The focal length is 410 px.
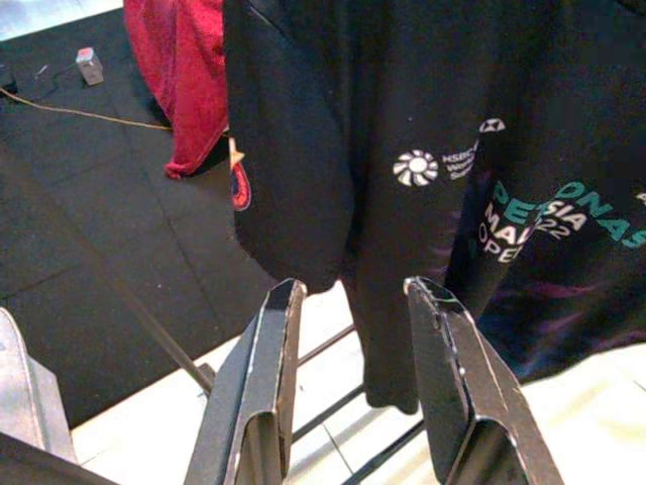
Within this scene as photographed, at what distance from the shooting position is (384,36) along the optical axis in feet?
0.659

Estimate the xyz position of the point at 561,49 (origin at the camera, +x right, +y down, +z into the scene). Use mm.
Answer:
(122, -100, 210)

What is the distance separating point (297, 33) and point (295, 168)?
0.076 metres

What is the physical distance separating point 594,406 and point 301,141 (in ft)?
2.831

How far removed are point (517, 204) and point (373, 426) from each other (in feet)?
2.129

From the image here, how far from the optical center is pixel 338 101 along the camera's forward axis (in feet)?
0.760

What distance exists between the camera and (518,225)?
1.009 ft

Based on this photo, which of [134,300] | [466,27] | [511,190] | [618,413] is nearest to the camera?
[466,27]

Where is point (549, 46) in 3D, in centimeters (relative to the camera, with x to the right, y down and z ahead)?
(11.6, -10.1, 21.1)

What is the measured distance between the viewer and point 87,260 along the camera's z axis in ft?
1.418

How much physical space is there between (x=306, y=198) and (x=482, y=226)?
0.513 ft

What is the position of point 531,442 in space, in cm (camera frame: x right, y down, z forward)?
(3.2, 3.1, 6.3)

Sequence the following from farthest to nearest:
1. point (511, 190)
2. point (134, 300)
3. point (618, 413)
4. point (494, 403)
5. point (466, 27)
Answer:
point (618, 413), point (134, 300), point (511, 190), point (466, 27), point (494, 403)

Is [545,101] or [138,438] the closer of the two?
[545,101]

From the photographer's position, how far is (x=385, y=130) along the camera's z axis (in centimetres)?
23.9

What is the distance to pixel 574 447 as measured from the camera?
758 millimetres

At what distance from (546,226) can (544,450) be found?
0.321 meters

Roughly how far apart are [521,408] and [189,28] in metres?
1.268

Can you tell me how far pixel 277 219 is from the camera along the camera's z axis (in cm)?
28.2

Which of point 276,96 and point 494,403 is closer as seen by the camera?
point 494,403

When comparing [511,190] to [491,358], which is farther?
[511,190]

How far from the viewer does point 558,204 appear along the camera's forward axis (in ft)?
1.040

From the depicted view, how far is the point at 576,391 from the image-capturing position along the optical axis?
0.815 m
